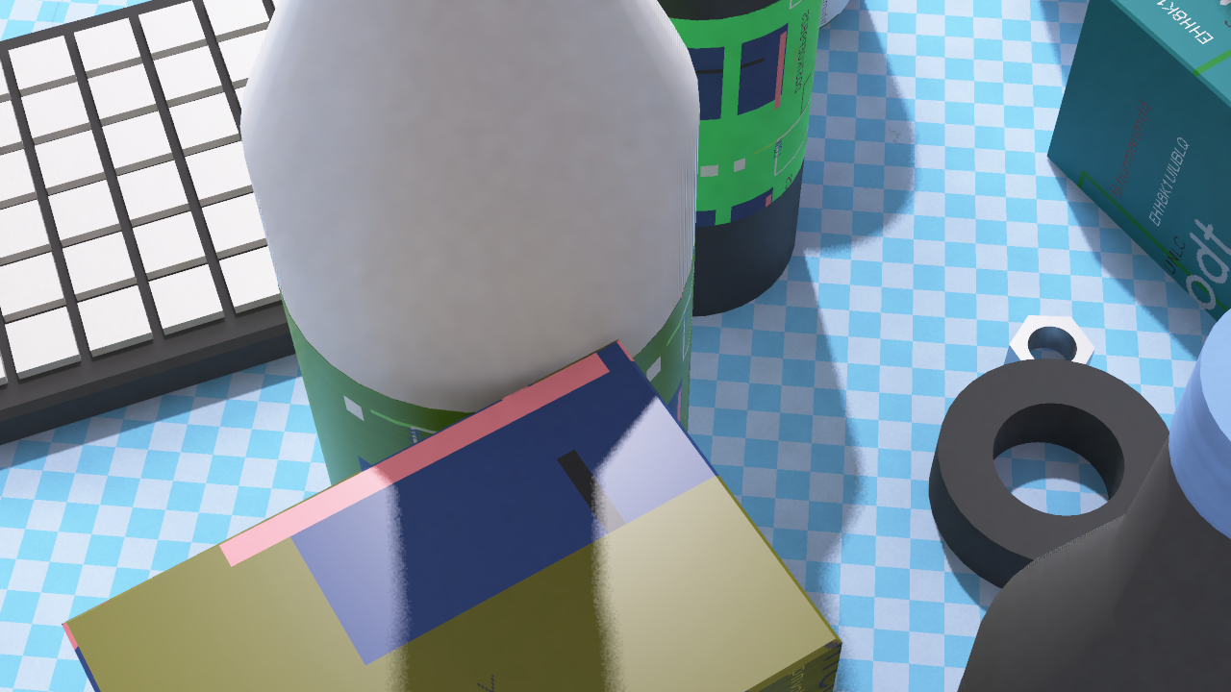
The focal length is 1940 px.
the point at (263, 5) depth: 57 cm.
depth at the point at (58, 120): 54 cm.
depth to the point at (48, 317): 50 cm.
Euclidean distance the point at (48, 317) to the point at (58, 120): 7 cm.
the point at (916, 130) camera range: 56 cm.
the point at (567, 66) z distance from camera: 29 cm.
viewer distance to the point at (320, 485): 49 cm.
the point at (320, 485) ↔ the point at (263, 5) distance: 15 cm.
